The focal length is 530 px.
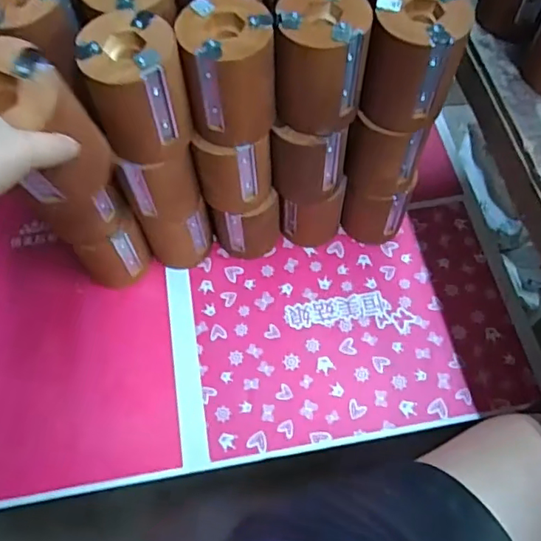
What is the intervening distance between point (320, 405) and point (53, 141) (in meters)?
0.392

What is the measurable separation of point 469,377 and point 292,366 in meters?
0.196

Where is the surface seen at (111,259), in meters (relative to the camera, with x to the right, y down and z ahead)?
(-0.186, -0.013, 0.626)

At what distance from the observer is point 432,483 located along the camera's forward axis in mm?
442

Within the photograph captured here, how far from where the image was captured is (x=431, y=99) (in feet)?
1.561

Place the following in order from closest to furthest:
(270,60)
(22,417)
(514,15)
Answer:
(270,60) < (514,15) < (22,417)

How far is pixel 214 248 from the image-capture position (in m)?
0.684

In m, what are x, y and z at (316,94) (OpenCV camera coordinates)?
(0.040, -0.153, 0.464)

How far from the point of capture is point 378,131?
0.518 m

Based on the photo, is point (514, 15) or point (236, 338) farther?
point (236, 338)

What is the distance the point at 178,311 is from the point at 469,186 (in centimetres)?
41.9

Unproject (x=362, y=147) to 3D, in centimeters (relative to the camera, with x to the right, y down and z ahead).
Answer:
(9.5, -12.6, 54.7)

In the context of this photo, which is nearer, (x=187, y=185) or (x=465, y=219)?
(x=187, y=185)

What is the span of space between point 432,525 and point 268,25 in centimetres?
41.0

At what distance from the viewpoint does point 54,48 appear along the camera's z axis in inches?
18.11

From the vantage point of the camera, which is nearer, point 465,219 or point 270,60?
point 270,60

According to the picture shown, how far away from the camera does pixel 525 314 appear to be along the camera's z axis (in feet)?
2.032

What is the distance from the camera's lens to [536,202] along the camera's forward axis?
1.465ft

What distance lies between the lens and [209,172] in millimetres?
542

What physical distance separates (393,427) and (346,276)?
0.617 ft

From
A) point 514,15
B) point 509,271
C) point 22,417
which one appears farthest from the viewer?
point 509,271

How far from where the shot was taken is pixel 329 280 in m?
0.654

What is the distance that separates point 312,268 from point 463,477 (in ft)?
0.967
